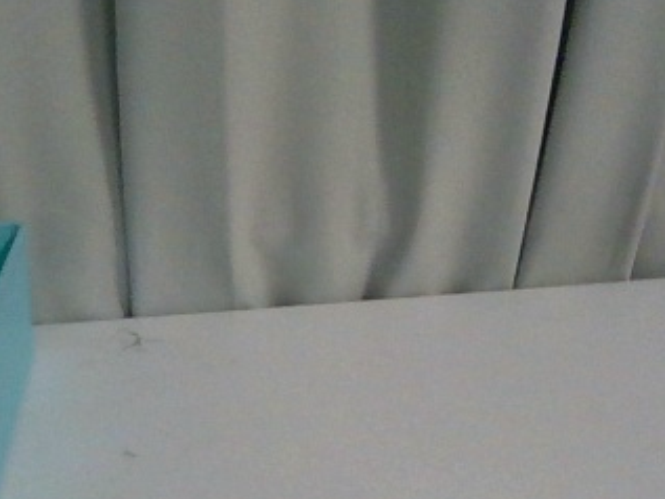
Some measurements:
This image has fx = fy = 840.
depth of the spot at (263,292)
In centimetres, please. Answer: 70.4 cm
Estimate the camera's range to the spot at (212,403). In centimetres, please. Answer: 57.8 cm
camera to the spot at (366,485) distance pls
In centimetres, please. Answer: 50.7 cm
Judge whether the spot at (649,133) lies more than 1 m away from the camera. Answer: no
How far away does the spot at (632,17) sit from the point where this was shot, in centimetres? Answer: 63.3 cm
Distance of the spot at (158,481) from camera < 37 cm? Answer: no
